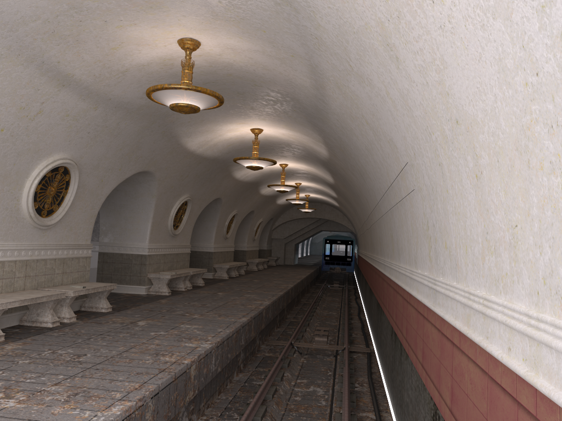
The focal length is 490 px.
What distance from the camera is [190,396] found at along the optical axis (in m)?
5.71

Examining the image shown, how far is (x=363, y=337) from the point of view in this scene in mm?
13248

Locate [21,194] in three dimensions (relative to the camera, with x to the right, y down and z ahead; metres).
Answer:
(-3.83, -0.24, 7.18)

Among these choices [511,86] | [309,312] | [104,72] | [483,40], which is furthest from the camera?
[309,312]

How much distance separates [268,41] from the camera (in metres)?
5.74

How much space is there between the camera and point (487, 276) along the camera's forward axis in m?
2.38

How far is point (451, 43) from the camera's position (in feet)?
7.27

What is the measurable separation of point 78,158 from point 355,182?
19.3ft

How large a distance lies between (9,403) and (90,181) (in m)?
5.35

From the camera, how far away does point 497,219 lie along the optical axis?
2.16 metres

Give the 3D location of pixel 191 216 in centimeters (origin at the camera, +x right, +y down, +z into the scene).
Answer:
(-274, 19, 1485)

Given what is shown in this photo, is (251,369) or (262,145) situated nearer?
(251,369)

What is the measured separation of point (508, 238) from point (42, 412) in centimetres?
368

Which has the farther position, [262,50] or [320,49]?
[262,50]

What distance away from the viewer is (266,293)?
45.0 feet

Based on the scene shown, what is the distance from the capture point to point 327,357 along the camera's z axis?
1117 cm

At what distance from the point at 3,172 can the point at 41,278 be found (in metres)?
2.03

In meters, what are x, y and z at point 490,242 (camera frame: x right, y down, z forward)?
(0.99, 0.15, 2.29)

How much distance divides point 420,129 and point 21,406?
3.81m

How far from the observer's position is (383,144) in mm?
5294

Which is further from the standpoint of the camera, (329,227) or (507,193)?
(329,227)

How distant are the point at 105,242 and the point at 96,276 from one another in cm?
88

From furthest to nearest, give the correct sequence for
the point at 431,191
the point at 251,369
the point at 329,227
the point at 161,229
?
the point at 329,227
the point at 161,229
the point at 251,369
the point at 431,191
